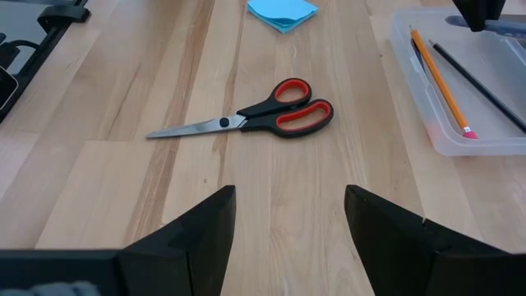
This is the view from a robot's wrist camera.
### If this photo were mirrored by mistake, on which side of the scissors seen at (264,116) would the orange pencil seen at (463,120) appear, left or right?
left

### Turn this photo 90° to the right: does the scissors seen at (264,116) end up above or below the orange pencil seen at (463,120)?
above

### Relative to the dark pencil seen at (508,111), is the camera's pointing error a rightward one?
no

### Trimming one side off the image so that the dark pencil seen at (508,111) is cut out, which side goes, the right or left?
right

